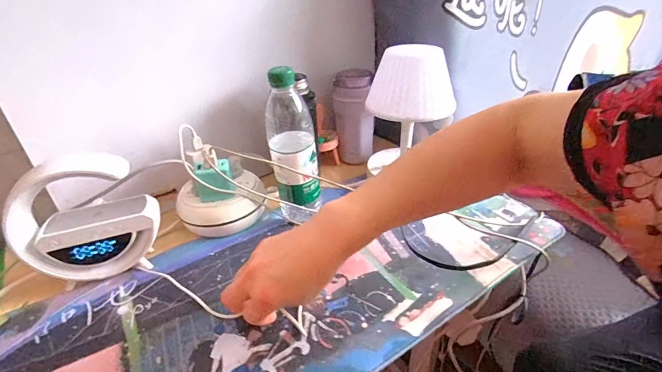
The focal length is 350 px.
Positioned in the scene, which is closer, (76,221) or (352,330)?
(352,330)

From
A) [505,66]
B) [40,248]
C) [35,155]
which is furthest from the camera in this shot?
[505,66]

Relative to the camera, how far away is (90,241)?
413 millimetres

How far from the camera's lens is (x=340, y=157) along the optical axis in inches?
27.06

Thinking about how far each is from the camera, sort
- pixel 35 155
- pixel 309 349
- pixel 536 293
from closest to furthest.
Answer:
pixel 309 349 < pixel 35 155 < pixel 536 293

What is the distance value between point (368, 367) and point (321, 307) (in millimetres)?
86

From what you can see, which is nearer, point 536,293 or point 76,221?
point 76,221

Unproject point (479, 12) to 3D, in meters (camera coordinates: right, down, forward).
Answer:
(0.251, -0.294, 0.587)

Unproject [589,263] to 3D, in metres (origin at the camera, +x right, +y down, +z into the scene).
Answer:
(0.433, 0.130, 0.581)

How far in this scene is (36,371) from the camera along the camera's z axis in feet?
1.145

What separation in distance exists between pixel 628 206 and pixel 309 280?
0.241m

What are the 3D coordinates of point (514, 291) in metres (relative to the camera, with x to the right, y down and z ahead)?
(0.303, 0.175, 0.573)

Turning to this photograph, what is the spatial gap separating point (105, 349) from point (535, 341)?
2.007ft

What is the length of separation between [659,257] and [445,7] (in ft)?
1.529

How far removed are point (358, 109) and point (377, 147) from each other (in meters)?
0.149

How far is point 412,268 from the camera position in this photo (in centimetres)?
44.2

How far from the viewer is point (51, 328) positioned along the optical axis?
0.389 meters

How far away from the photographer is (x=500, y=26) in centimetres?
63.1

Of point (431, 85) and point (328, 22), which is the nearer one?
point (431, 85)

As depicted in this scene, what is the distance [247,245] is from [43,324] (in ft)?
0.794

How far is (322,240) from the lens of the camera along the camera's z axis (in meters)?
0.316

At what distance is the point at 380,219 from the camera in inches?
13.16

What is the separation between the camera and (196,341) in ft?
1.216
